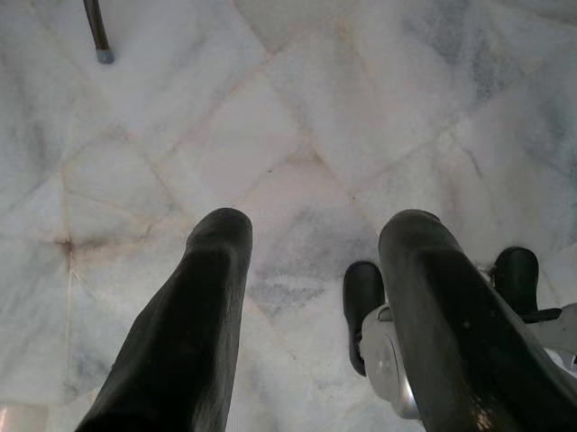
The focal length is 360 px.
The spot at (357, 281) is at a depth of 582 mm.
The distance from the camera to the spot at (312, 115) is 610 mm.
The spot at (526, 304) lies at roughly 580 mm from the camera.
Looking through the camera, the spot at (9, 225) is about 647 mm away.
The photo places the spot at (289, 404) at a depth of 628 mm.
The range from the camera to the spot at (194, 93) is 618 mm.
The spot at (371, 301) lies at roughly 567 mm from the camera.
